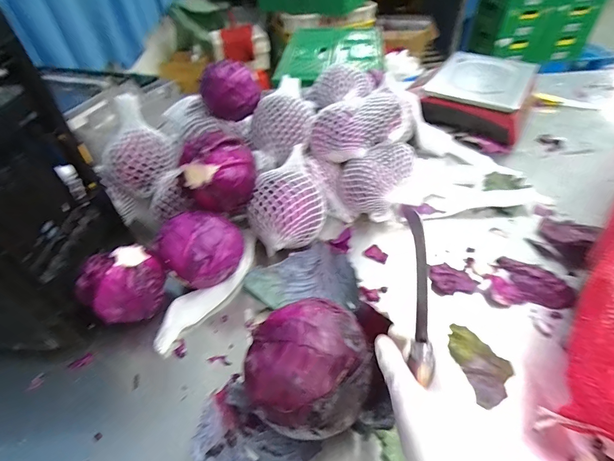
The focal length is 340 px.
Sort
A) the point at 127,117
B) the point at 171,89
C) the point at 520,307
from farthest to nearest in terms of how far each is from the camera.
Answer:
the point at 171,89
the point at 127,117
the point at 520,307

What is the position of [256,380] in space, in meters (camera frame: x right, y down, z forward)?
(-0.051, 0.151, 0.339)

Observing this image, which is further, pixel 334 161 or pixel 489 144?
pixel 489 144

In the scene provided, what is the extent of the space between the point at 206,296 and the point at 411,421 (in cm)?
38.2

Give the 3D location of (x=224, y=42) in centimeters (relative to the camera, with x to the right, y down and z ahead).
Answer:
(-56.9, -130.5, 232.6)

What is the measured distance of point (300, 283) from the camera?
1.795 feet

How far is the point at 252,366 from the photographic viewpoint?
35.0 cm

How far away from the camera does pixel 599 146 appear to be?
85.4cm

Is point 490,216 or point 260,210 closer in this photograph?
point 260,210

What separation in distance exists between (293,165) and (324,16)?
2.211m

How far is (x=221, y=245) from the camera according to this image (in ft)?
1.656

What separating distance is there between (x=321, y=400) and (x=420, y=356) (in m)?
0.114

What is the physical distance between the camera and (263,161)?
2.160 feet

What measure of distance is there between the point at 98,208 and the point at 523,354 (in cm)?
72.5

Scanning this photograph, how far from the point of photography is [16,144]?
467 mm

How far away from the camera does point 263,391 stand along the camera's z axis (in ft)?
1.089

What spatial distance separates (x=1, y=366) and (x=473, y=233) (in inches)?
32.44

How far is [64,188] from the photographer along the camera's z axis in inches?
26.25

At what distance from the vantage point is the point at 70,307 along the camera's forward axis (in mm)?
503

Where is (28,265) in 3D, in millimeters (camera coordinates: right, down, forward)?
(-374, 47, 450)

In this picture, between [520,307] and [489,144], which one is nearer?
[520,307]

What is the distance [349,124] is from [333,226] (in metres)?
0.216

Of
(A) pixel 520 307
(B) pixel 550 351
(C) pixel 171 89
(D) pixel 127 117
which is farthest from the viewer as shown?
(C) pixel 171 89
